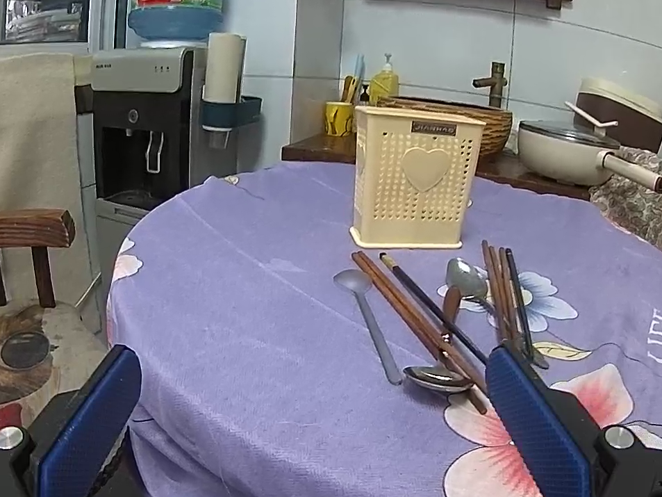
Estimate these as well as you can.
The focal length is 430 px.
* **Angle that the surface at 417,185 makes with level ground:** 86 degrees
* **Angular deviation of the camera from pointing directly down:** 66 degrees
